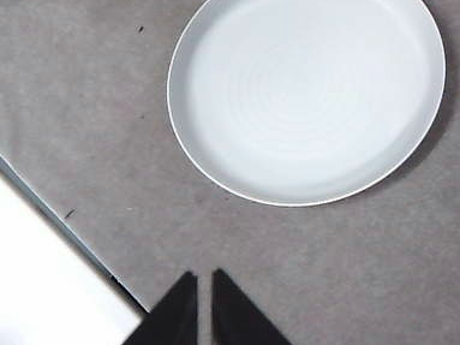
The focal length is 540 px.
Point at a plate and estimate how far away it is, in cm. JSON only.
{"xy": [308, 70], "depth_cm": 38.0}
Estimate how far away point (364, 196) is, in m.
0.347
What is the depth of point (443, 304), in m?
0.316
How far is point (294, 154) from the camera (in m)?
0.365
